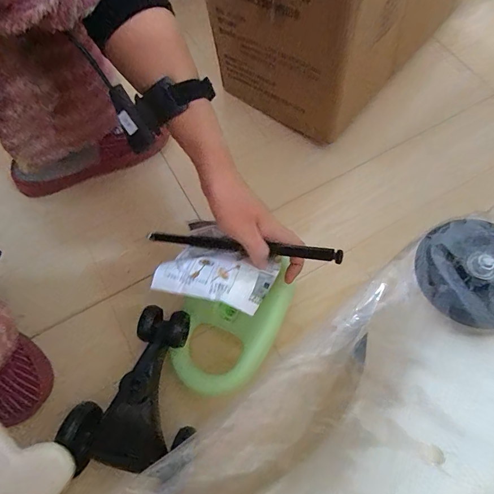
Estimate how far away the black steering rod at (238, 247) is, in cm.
44.0
